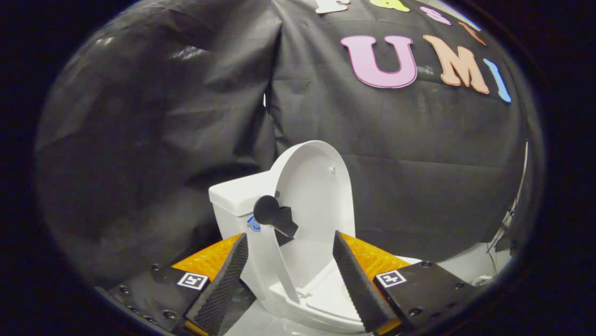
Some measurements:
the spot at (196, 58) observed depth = 33 cm
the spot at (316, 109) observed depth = 64 cm
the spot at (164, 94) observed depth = 28 cm
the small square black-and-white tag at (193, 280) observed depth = 6 cm
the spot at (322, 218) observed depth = 41 cm
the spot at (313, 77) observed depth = 63 cm
